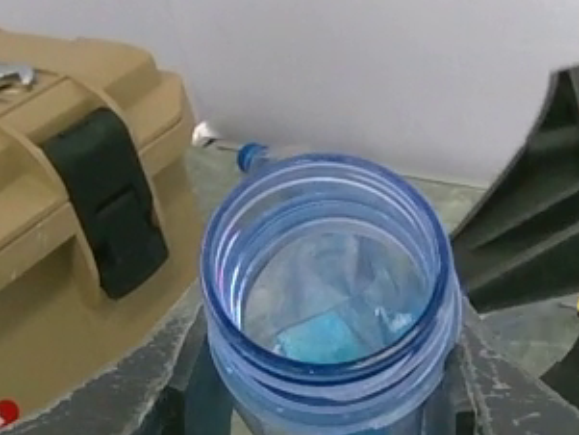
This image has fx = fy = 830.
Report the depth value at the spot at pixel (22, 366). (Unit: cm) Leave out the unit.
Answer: 49
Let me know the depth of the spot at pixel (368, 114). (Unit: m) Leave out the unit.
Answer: 0.79
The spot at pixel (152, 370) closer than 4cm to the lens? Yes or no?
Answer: no
